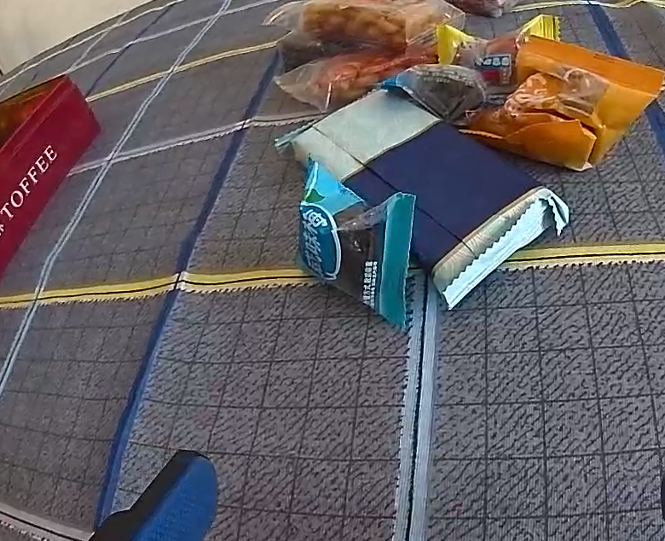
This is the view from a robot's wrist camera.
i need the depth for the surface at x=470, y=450 0.137 m
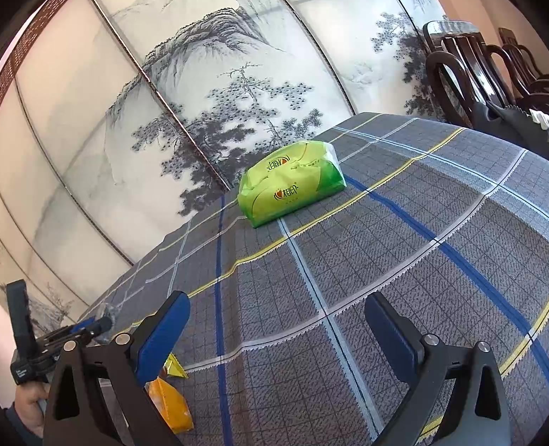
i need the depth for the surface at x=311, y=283 0.178 m
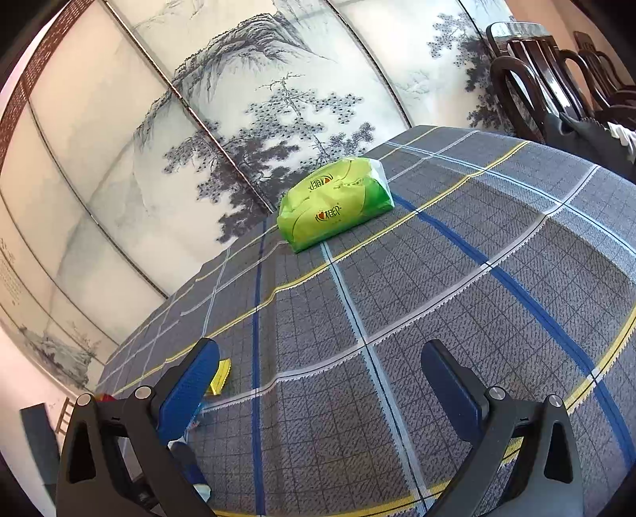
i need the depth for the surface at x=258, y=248 0.414 m
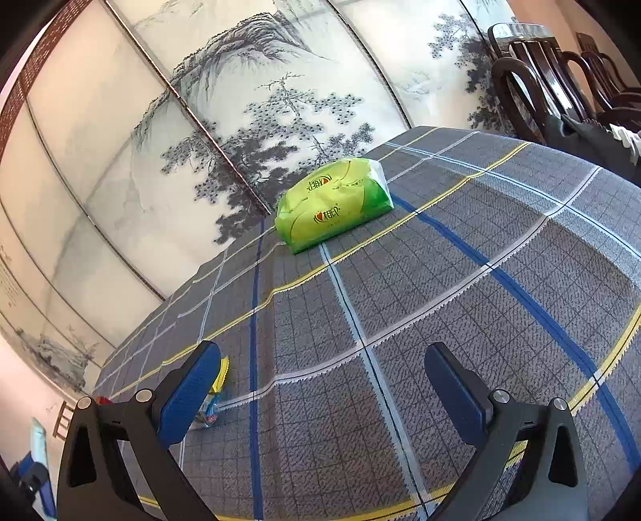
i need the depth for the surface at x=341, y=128 0.588 m
